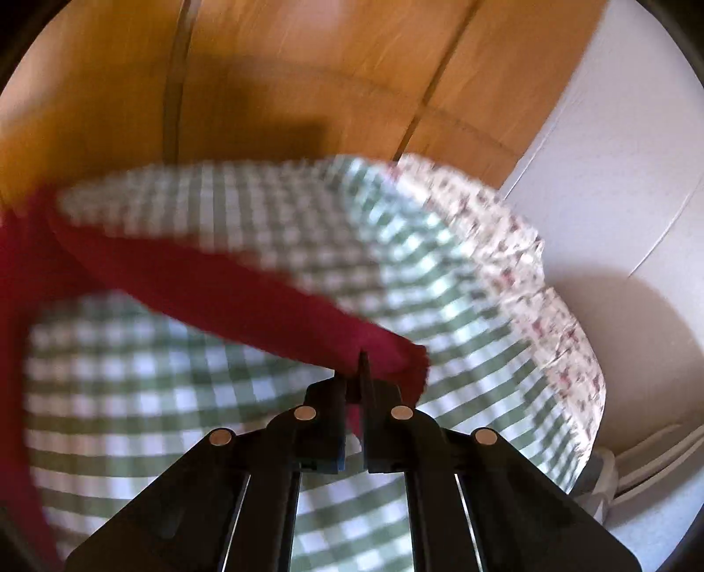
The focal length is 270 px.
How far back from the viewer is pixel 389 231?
31.4 centimetres

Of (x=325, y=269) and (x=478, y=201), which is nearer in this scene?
(x=325, y=269)

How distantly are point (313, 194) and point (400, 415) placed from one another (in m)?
0.290

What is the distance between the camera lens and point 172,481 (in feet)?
0.144

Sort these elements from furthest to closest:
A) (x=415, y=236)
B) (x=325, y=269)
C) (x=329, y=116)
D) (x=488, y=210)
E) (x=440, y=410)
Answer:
(x=488, y=210)
(x=329, y=116)
(x=415, y=236)
(x=325, y=269)
(x=440, y=410)

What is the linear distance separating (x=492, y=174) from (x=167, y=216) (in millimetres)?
690

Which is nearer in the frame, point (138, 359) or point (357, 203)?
point (138, 359)

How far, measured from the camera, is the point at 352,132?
38.7 cm

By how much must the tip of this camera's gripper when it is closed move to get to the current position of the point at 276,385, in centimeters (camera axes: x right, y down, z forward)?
(-5.4, 2.6, 4.9)

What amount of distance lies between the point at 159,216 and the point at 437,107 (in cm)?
45.9

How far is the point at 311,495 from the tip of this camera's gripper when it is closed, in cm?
9.2

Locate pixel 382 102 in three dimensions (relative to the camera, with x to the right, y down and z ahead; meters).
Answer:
(0.047, -0.308, 0.352)

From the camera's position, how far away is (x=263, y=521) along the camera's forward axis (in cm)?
3.9

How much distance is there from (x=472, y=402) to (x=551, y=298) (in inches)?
13.72

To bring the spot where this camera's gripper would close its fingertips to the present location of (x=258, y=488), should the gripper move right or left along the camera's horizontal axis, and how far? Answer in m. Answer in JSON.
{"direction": "left", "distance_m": 0.022}

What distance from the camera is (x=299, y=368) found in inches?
7.60

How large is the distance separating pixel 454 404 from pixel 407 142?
43.8cm

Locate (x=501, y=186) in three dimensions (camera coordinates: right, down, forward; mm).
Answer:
(413, -304, 629)

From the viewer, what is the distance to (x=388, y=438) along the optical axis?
7.2 cm

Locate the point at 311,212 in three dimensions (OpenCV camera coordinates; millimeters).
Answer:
(-45, -93, 292)

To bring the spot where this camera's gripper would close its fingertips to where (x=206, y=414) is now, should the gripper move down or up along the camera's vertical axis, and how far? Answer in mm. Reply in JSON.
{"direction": "down", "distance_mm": 40}

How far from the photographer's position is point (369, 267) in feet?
0.919

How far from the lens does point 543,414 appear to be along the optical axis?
23.2 cm

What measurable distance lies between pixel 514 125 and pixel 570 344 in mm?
485

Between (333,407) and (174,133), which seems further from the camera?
(174,133)

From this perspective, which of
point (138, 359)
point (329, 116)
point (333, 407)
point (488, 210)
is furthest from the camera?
point (488, 210)

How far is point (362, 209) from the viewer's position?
32.7 cm
